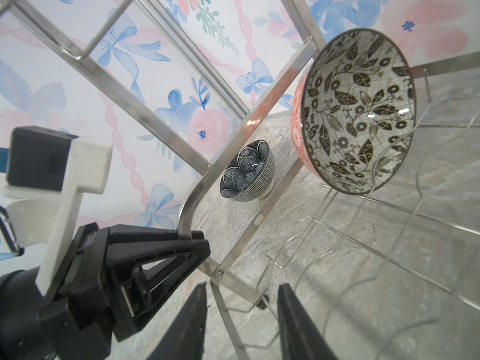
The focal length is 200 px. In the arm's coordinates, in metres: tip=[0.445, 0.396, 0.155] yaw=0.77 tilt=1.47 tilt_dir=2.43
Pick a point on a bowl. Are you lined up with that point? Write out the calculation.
Bowl: pixel (254, 188)
Spot straight below the gripper: below the picture
Offset right in the picture: about -0.041 m
Offset up in the picture: about 0.196 m
Picture right, in the arm's axes = (cos(yaw), sin(yaw)) = (cos(0.77), sin(0.77)) = (0.718, 0.696)
Picture up, in the arm's axes = (-sin(yaw), cos(yaw)) = (-0.696, 0.718)
Move = offset right * picture right + offset up * picture up = -0.041 * (0.718, 0.696) + 0.196 * (-0.696, 0.718) = (-0.166, 0.112) m
Target = tip + move = (0.445, 0.396) + (-0.166, 0.112) = (0.279, 0.508) m
Length of the move = sqrt((-0.166)^2 + 0.112^2) = 0.200 m
Lined up (within 0.02 m)? 0.200 >= 0.02, so no
